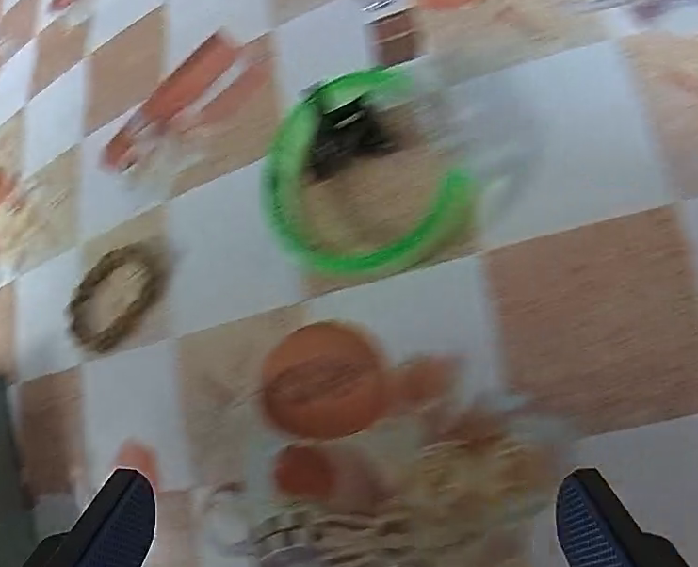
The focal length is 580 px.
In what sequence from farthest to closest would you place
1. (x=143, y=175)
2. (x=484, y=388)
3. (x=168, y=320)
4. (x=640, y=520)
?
(x=143, y=175)
(x=168, y=320)
(x=484, y=388)
(x=640, y=520)

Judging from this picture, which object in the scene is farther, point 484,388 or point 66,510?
point 66,510

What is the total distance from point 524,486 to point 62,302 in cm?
24.3

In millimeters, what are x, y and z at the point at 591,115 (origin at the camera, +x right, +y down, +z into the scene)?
(80, -57, 176)

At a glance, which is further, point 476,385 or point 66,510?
point 66,510

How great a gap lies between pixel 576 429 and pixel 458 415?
0.125 feet

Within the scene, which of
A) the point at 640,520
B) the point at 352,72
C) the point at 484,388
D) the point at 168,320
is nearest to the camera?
the point at 640,520

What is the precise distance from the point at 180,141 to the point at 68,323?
0.11 metres

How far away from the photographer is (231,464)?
0.21 meters

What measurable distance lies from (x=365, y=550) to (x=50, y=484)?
7.30 inches

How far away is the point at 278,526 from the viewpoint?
20.0 cm

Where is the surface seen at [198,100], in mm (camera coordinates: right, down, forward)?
(-71, -87, 259)

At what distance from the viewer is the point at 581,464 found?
15.9cm

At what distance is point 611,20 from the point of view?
0.579 feet

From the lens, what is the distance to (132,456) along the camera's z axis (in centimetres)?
24.0

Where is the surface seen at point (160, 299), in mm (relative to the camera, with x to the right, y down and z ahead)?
(-83, 6, 247)

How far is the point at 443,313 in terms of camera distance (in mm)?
188

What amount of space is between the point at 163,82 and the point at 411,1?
0.13m

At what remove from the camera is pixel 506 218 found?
7.22 inches

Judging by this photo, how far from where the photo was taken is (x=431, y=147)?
200 mm

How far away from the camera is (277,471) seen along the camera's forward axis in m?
0.20

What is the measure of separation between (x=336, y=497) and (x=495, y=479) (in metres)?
0.06

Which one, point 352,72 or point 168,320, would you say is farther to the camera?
point 168,320
